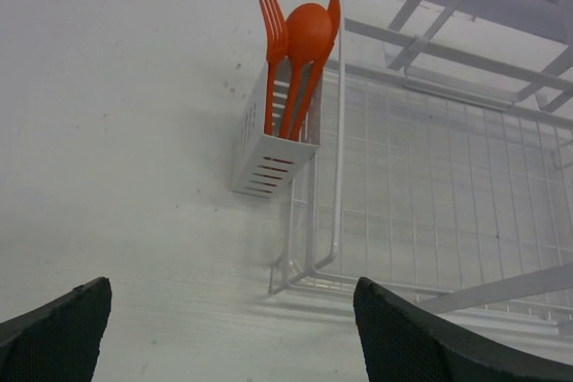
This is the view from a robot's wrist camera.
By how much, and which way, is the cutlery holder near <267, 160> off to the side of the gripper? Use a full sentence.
Centering the tool tip on the cutlery holder near <267, 160> calls for a sideways translation of 25 millimeters right.
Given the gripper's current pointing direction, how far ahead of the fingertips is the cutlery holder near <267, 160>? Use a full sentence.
In the gripper's forward direction, the gap from the tips to the cutlery holder near <267, 160> measures 200 millimeters.
